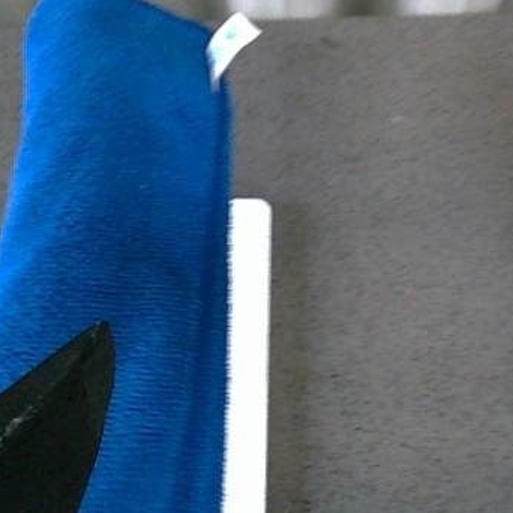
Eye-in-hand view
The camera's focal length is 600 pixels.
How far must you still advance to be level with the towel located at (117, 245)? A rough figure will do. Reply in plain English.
Still 5 inches.
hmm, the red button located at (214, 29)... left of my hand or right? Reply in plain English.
No red button in view, so I can't say.
